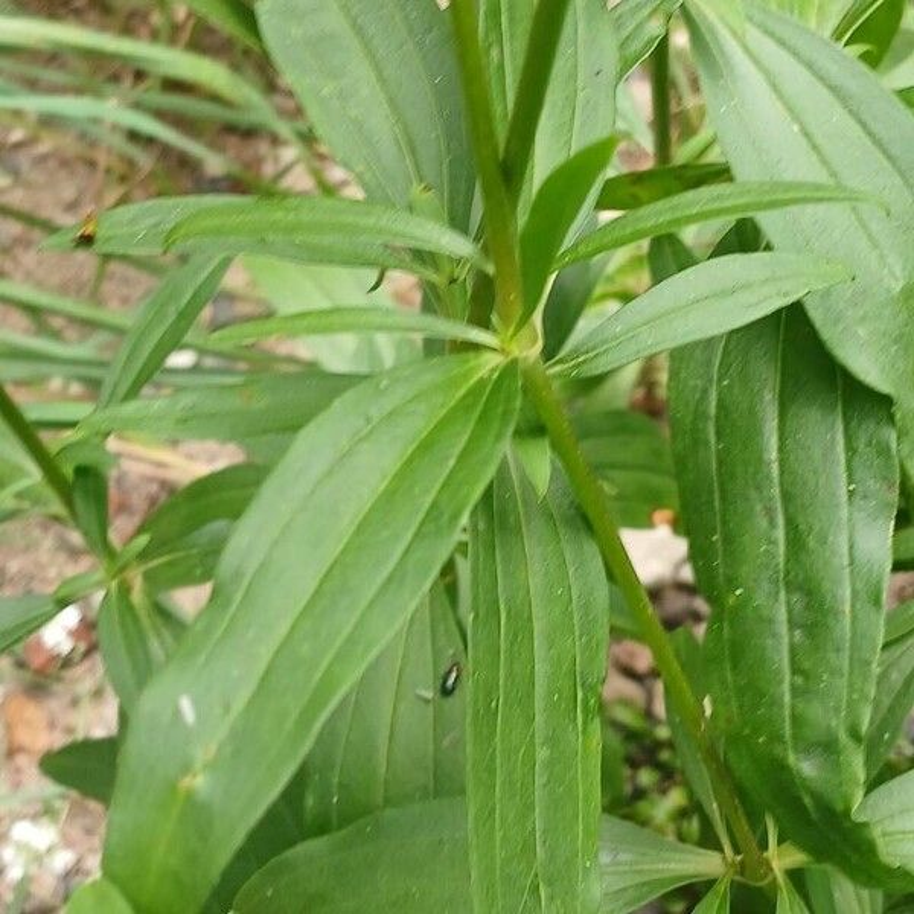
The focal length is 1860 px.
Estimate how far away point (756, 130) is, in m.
0.28
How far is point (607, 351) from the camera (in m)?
0.26
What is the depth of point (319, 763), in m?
0.32
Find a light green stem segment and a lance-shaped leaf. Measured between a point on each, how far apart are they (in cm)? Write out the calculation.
Light green stem segment: pixel (643, 611), depth ≈ 27.5 cm
Lance-shaped leaf: pixel (789, 567), depth ≈ 27.8 cm
Offset in the image plane ≈ 2.3 cm
Depth offset = 27.8 - 27.5 = 0.3 cm
Total distance = sqrt(offset in the image plane^2 + depth offset^2) = sqrt(2.3^2 + 0.3^2) = 2.3 cm
